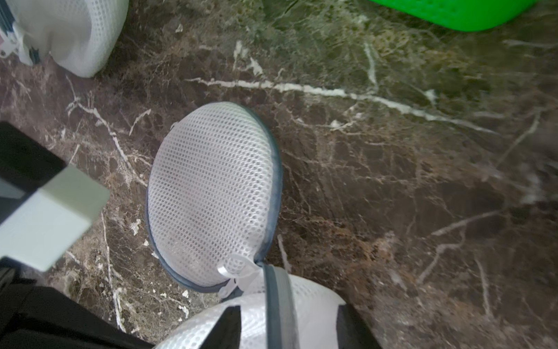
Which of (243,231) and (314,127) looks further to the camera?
(314,127)

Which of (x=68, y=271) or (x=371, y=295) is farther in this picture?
(x=68, y=271)

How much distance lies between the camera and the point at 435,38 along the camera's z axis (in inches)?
7.00

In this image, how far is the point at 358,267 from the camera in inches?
7.17

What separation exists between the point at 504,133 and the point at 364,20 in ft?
0.432

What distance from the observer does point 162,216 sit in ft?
0.688

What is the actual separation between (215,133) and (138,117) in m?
0.153

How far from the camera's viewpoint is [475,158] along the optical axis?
6.34 inches

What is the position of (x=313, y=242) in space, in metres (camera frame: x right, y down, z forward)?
(0.030, 0.055, 0.197)

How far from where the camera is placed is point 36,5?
234mm

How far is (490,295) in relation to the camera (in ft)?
0.492

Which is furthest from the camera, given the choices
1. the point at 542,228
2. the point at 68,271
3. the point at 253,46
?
the point at 68,271

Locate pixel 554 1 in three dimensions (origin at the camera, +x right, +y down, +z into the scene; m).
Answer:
(0.181, -0.106, 0.154)

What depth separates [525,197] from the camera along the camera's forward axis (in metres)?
0.149

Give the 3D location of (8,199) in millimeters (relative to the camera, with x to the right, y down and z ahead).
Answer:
(-89, 8, 79)

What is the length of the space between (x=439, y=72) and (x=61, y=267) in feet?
1.575

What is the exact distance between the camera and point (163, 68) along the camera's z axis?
27.8 cm

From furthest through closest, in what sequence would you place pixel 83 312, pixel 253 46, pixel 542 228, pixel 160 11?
pixel 160 11 > pixel 253 46 > pixel 542 228 > pixel 83 312

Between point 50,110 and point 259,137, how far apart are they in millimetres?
369

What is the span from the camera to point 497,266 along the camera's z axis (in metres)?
0.150

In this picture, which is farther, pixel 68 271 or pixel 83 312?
pixel 68 271

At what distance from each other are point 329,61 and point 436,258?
0.553 feet

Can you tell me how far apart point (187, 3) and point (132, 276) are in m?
0.295
